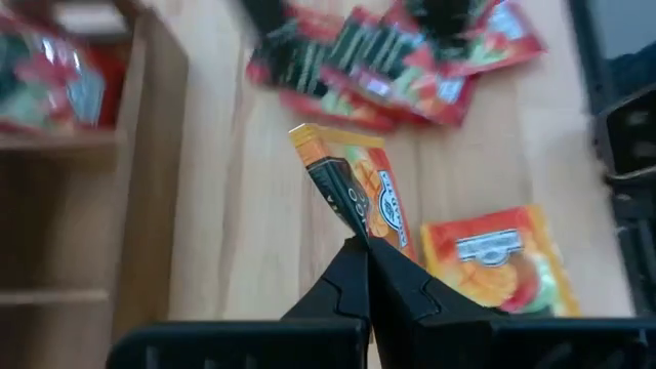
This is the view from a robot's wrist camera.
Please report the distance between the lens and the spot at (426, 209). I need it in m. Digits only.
0.197

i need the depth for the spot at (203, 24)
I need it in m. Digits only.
0.240

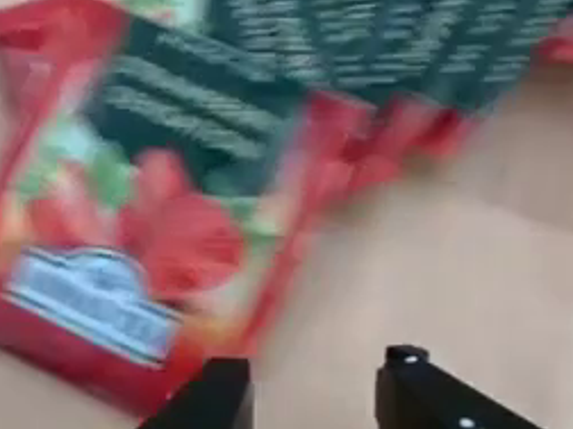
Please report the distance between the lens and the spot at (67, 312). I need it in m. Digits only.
0.143

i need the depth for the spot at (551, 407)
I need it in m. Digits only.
0.145

